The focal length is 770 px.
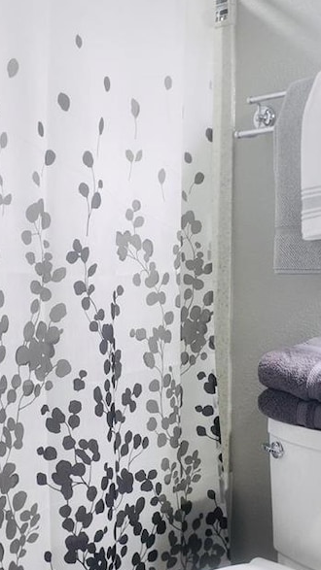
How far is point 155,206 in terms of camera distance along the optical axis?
1952 millimetres

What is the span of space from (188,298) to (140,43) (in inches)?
25.7

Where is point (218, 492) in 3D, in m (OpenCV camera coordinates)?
(0.16, 0.59, 2.15)

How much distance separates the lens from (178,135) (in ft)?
6.62

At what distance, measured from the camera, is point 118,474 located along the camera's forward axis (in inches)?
74.0

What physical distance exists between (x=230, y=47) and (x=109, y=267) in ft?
2.58

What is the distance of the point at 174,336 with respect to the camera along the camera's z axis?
2020mm

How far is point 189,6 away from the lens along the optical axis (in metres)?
2.09

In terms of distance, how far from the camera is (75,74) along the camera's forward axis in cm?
175

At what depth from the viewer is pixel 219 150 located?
222 centimetres

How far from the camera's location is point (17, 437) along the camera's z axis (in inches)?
64.5

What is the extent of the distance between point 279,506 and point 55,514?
543 mm

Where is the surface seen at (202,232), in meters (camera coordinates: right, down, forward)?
(0.11, -0.14, 2.13)

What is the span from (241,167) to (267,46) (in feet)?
1.05

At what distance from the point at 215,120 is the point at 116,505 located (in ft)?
3.59

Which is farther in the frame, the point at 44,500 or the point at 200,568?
the point at 200,568

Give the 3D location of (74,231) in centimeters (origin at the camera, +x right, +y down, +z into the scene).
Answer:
(-19, -12, 175)

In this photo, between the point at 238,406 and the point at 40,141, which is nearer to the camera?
the point at 40,141

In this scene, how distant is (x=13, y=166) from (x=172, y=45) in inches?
24.7

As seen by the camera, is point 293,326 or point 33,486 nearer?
point 33,486

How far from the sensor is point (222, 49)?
222cm
